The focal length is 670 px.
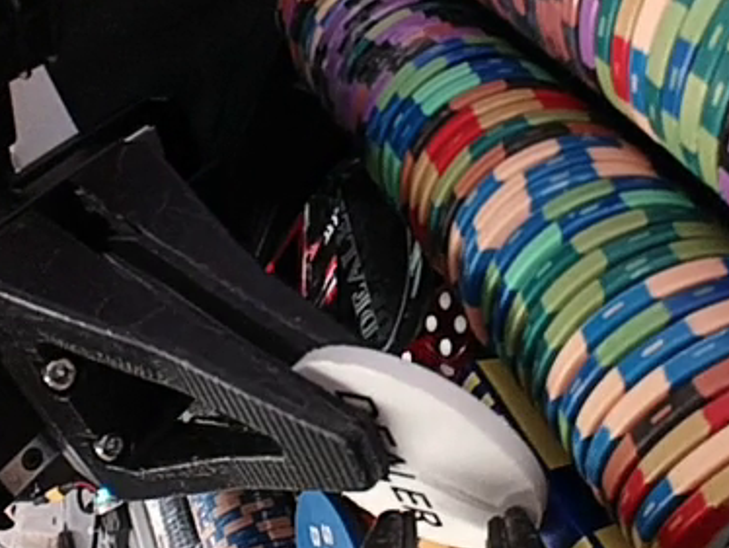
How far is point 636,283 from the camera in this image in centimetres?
8.4

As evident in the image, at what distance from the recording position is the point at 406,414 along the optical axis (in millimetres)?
94

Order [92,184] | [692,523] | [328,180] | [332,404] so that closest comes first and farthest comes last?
1. [692,523]
2. [332,404]
3. [92,184]
4. [328,180]

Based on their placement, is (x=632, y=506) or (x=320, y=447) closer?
(x=632, y=506)

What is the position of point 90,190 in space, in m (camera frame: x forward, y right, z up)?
(0.123, -0.054, 0.015)

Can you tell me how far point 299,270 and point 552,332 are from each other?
0.433ft

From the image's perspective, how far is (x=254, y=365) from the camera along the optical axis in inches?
3.92

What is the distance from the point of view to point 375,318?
17.6 cm

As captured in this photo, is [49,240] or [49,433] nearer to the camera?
[49,240]

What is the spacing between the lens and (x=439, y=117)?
0.12m

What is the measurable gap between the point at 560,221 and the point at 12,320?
9.5 cm

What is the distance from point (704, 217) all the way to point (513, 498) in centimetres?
5.0

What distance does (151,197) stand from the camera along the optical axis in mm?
123

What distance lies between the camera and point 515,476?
90 millimetres

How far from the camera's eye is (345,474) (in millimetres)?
101

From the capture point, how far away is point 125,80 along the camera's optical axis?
0.22 metres

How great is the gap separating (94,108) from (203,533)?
152mm

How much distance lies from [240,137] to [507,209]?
130mm

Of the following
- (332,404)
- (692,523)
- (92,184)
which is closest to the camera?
(692,523)

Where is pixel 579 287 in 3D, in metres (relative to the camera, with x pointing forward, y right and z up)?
(0.089, 0.030, -0.002)

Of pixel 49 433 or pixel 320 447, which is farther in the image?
pixel 49 433

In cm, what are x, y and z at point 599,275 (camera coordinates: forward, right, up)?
(8.8, 3.2, -0.1)

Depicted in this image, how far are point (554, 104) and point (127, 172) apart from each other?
84mm
